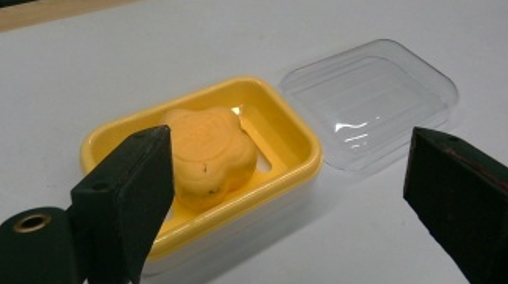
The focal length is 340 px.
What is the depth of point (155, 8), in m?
0.367
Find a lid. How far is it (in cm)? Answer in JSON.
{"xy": [369, 92], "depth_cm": 29.4}
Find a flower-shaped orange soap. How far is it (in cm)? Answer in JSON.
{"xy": [213, 147], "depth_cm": 18.9}
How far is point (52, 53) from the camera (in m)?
0.308
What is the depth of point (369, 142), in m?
0.257
